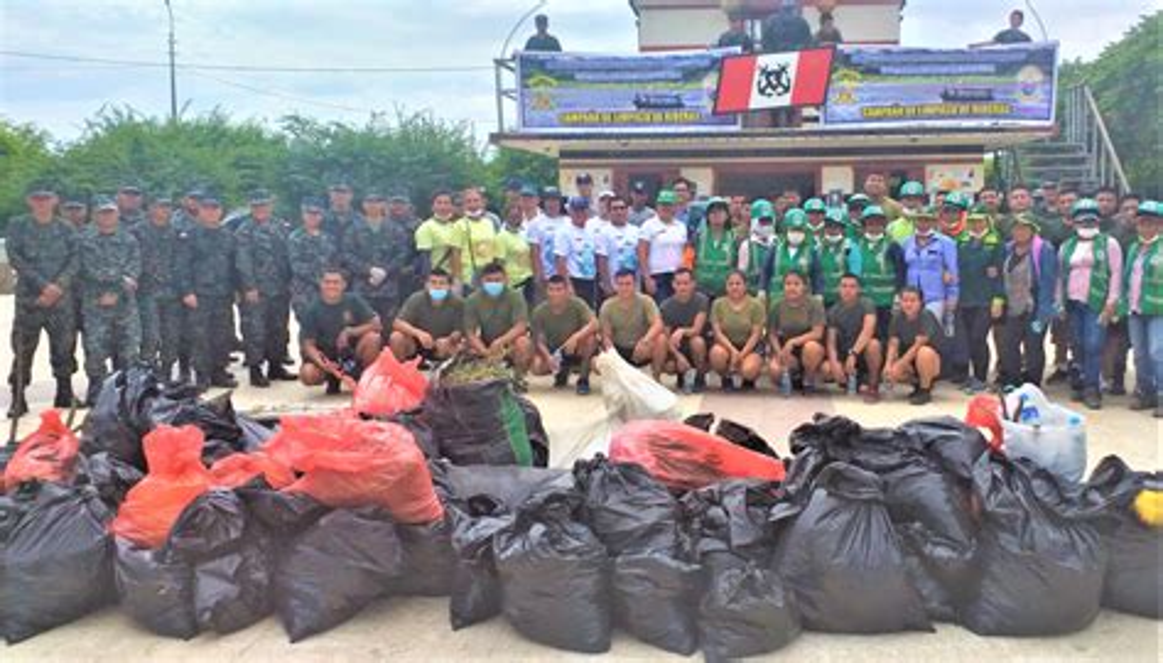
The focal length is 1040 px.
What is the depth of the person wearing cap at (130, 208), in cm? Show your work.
Edge pixels: (129, 184), (131, 227)
True size ≈ 35.4 cm
Apparent size = √((131 − 129)² + (227 − 184)²) = 43 px
Distance from the camera = focal length × true size / apparent size = 1040 × 35.4 / 43 = 856.2 cm
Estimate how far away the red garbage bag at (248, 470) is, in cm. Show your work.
Edge pixels: (209, 470), (295, 472)
True size ≈ 33.9 cm
Apparent size = √((295 − 209)² + (472 − 470)²) = 86 px
Distance from the camera = focal length × true size / apparent size = 1040 × 33.9 / 86 = 410.0 cm
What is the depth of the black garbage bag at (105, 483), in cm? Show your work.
Edge pixels: (79, 455), (126, 494)
True size ≈ 24.3 cm
Apparent size = √((126 − 79)² + (494 − 455)²) = 61 px
Distance from the camera = focal length × true size / apparent size = 1040 × 24.3 / 61 = 414.3 cm
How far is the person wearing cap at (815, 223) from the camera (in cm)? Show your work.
Edge pixels: (811, 197), (819, 242)
True size ≈ 38.7 cm
Apparent size = √((819 − 811)² + (242 − 197)²) = 46 px
Distance from the camera = focal length × true size / apparent size = 1040 × 38.7 / 46 = 875.0 cm
